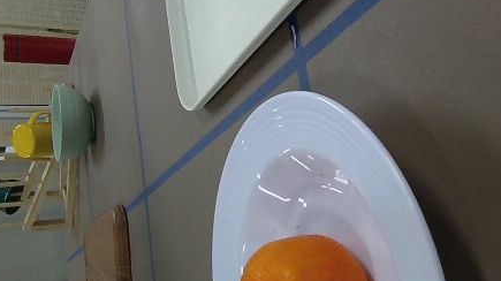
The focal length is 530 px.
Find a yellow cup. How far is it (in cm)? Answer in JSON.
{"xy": [32, 137], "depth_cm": 100.6}
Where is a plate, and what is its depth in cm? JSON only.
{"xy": [306, 169], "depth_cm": 28.6}
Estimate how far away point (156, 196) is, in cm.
61.8
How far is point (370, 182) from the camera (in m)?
0.219
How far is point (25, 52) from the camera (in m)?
1.244
